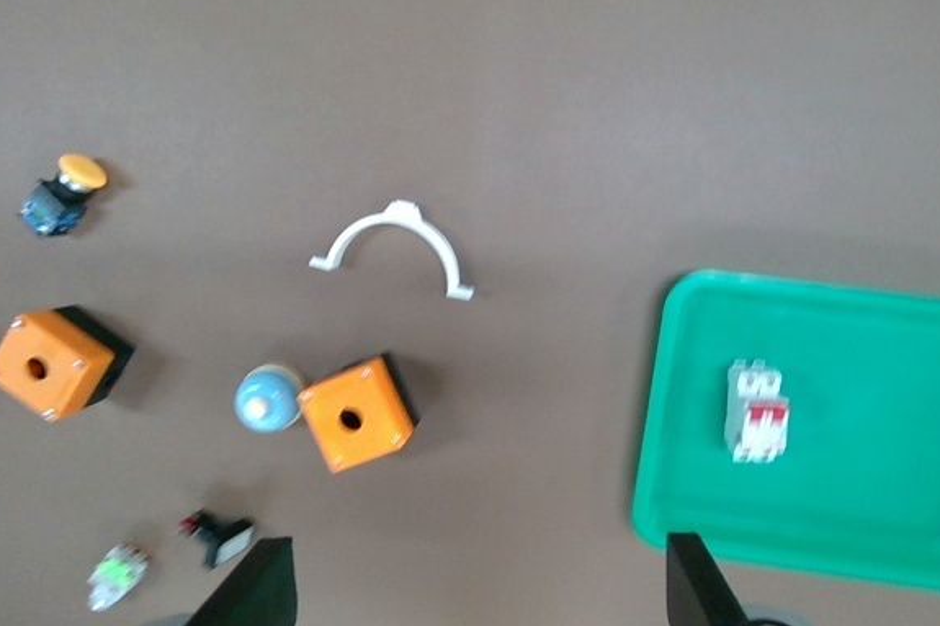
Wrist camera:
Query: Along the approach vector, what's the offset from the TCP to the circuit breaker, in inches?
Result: 13.6 inches
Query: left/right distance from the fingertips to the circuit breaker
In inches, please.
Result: 8.2 inches to the right
